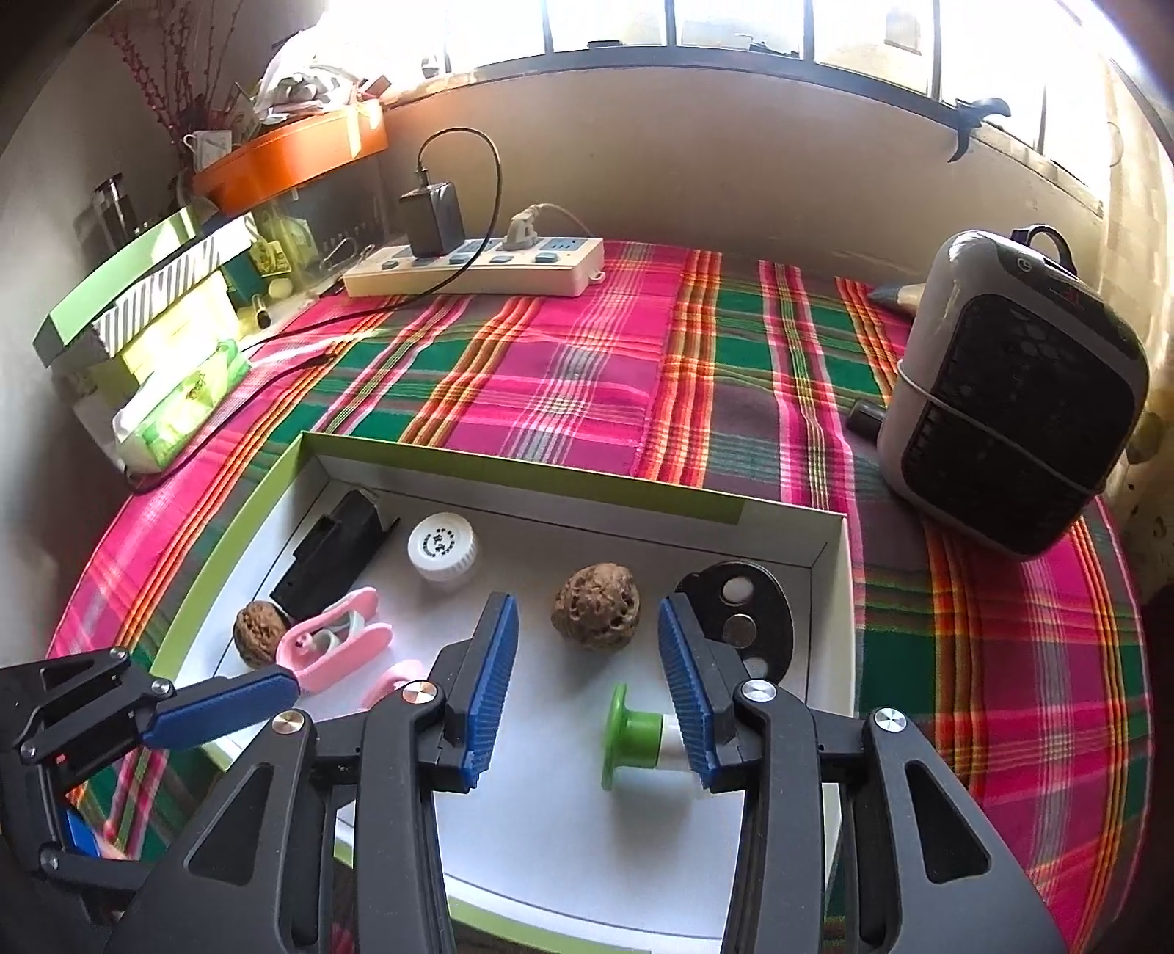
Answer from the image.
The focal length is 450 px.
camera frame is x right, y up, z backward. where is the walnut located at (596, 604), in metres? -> (0.004, -0.033, -0.132)
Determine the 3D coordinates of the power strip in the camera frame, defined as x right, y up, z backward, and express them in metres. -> (-0.017, 0.168, -0.307)
